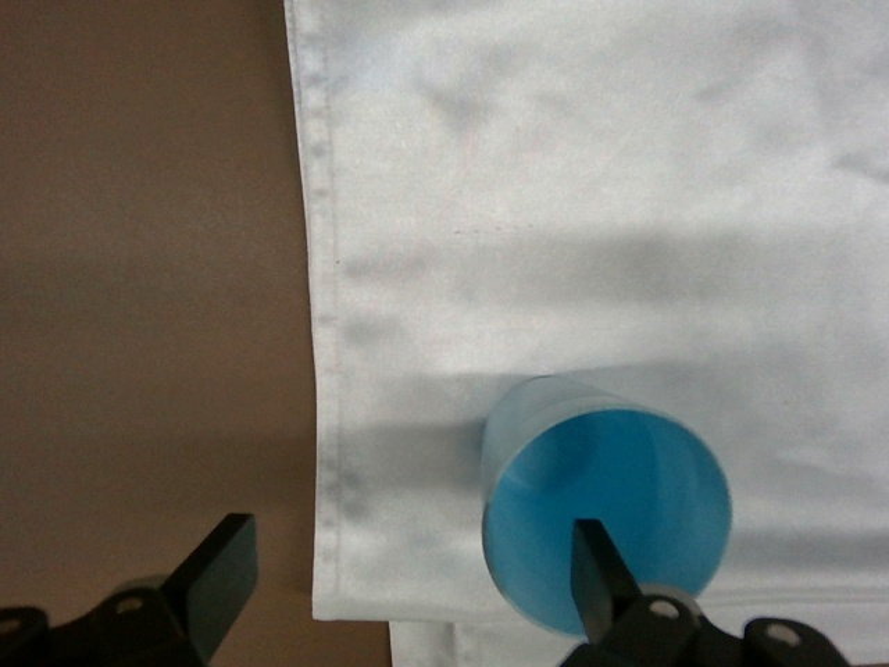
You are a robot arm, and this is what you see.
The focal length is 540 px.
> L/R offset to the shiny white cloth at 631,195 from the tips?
8.8 cm right.
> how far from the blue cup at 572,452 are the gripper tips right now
10.1 cm.
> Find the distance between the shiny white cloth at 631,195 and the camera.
22.8 cm.
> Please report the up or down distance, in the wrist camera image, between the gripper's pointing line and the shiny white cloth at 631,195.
11.7 cm up.
